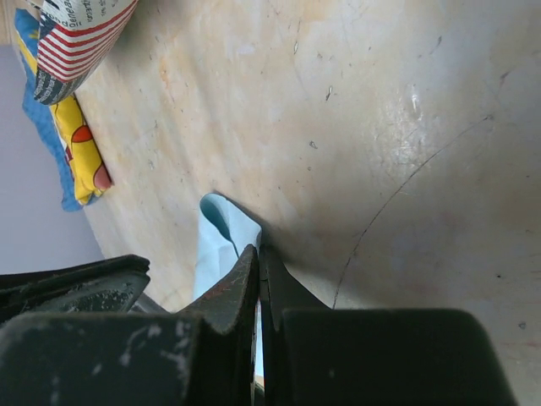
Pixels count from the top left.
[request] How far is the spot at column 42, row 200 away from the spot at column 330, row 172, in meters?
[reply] Roughly 0.730 m.
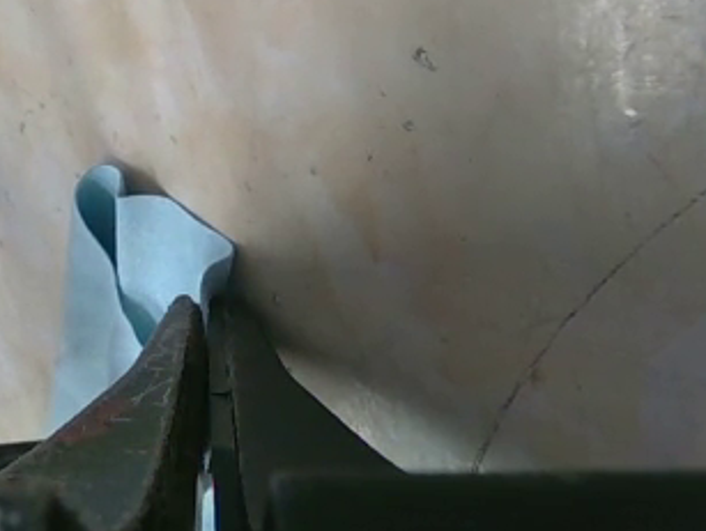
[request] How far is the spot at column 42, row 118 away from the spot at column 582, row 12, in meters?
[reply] Roughly 0.126 m.
